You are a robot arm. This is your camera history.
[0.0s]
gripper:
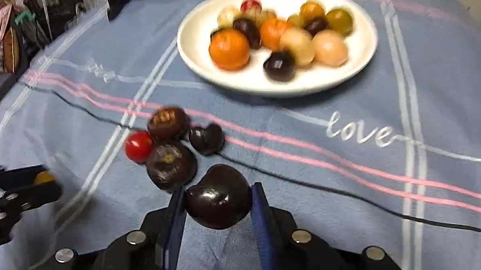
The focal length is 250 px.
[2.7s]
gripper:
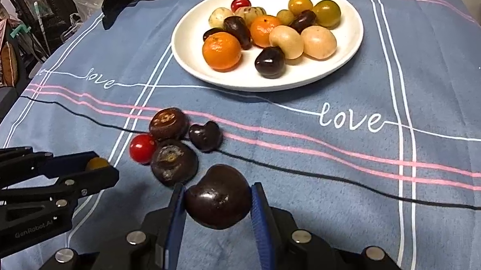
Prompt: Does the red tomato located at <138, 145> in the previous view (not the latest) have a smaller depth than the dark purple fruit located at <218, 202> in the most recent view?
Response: Nope

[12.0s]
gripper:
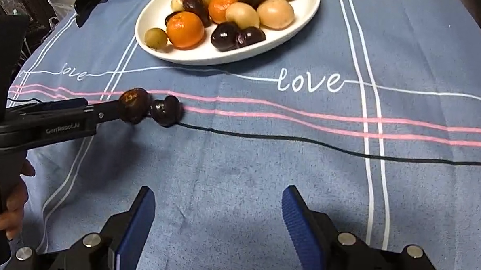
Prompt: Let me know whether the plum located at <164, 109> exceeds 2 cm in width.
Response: Yep

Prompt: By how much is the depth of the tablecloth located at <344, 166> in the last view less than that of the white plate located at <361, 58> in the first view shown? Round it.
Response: 6 cm

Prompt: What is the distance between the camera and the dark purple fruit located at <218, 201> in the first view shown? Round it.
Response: 11 cm

